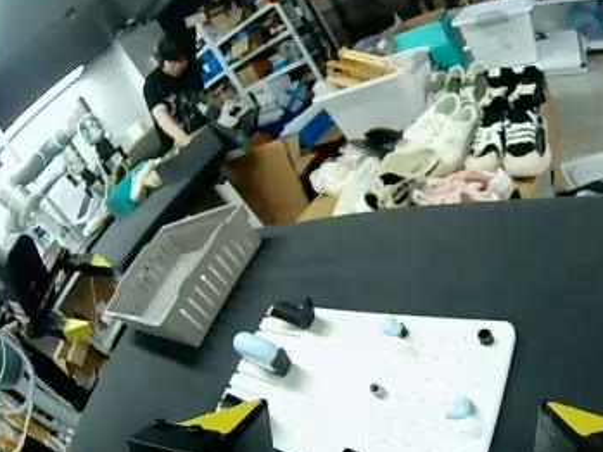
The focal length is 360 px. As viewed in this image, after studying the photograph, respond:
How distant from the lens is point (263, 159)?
1764mm

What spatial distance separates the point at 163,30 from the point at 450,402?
5834 millimetres

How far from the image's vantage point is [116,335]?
8.780 ft

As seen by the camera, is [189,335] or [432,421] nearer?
[432,421]

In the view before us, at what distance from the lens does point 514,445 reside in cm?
18.4

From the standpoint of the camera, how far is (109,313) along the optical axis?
2.245ft

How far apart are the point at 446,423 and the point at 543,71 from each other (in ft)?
3.833

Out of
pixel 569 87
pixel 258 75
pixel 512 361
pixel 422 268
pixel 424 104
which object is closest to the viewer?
pixel 512 361

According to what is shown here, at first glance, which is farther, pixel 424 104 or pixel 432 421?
pixel 424 104

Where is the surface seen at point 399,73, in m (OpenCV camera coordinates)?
(0.289, -0.506, 1.086)

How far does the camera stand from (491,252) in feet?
1.068

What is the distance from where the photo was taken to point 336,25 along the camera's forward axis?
3367 millimetres

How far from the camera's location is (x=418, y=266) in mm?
373

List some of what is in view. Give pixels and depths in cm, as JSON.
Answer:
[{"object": "case", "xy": [261, 351], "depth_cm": 33.9}]

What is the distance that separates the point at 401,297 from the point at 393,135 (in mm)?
711

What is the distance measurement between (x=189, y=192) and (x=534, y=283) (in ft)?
4.666

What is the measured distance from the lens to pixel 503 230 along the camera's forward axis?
33.7cm

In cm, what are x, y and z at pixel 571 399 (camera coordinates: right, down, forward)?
(18.1, 12.0, 17.9)
